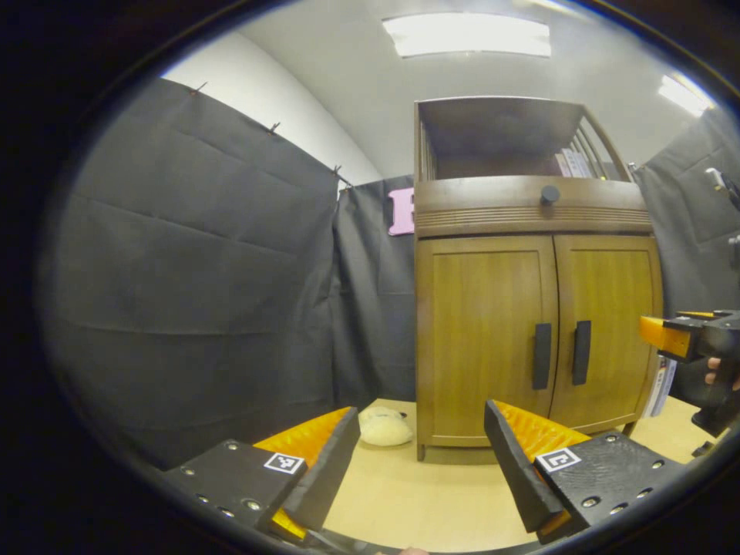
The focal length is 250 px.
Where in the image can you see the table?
[414,501]

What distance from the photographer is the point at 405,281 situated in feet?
4.09

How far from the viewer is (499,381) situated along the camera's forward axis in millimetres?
328

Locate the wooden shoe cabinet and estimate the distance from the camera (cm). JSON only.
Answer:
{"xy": [537, 270], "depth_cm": 33.1}

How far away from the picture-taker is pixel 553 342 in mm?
301

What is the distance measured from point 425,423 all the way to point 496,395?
137 millimetres

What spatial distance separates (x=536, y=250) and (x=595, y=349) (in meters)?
0.22

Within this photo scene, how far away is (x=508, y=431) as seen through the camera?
8.4cm

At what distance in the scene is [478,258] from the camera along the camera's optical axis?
368 mm

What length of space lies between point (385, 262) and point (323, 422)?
3.928ft

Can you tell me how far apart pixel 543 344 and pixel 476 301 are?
140 mm

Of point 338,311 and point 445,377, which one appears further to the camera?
point 338,311

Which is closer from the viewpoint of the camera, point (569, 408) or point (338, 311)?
point (569, 408)

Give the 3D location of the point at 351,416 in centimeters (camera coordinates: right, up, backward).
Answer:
(-1.5, -9.3, -12.6)

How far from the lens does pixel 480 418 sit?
32.6 centimetres

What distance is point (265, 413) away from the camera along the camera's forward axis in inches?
37.55

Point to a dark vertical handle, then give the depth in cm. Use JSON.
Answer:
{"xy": [543, 355], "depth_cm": 30.1}

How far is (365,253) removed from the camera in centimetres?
133.2

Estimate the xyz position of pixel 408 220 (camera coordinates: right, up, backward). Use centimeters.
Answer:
(19.7, 33.9, -125.2)
